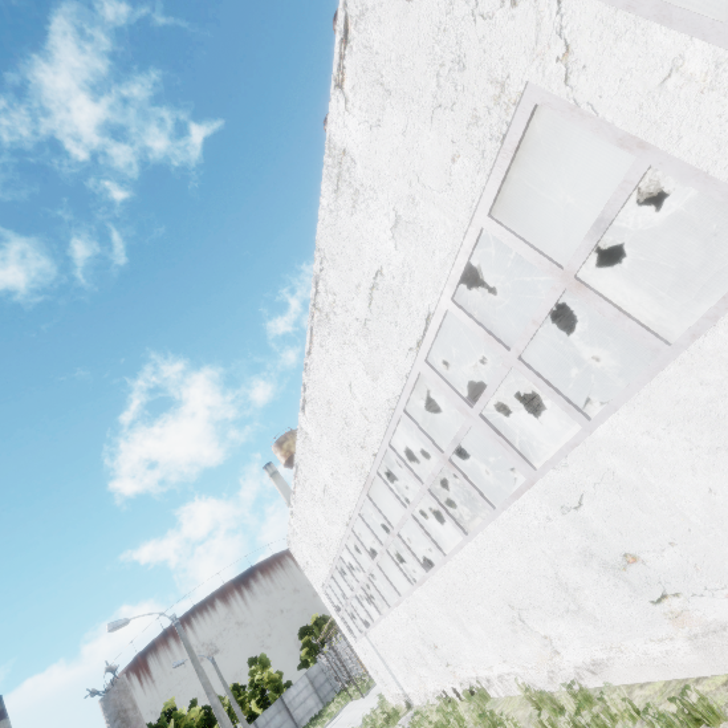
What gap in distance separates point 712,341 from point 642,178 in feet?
4.84

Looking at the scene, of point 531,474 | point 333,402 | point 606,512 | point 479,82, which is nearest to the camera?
point 479,82

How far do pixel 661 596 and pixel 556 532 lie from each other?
130cm

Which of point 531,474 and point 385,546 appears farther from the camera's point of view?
point 385,546

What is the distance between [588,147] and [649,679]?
33.7 feet

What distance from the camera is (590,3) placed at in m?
3.12

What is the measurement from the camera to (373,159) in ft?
18.5

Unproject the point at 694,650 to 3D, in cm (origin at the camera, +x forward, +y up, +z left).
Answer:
(485, -331, -383)

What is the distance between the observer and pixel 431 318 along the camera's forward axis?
6.07 meters

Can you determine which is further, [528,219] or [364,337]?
[528,219]

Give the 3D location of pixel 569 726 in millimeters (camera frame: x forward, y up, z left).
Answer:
(5952, -5051, -2884)

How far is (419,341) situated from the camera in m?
6.46

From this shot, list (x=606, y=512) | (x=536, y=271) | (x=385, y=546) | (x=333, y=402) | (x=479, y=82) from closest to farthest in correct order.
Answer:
(x=479, y=82) → (x=606, y=512) → (x=333, y=402) → (x=385, y=546) → (x=536, y=271)

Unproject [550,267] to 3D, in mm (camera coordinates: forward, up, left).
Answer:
(4312, 1010, -1948)

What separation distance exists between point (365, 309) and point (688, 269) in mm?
14292

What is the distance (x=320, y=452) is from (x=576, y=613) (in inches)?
286

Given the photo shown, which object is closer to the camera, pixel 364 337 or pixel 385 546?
pixel 364 337

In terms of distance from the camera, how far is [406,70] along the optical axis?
465 centimetres

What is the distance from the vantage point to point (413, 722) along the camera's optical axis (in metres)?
12.1

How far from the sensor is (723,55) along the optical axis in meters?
2.69

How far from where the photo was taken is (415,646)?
1237 cm

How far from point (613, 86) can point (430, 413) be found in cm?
1478

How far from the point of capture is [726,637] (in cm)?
446
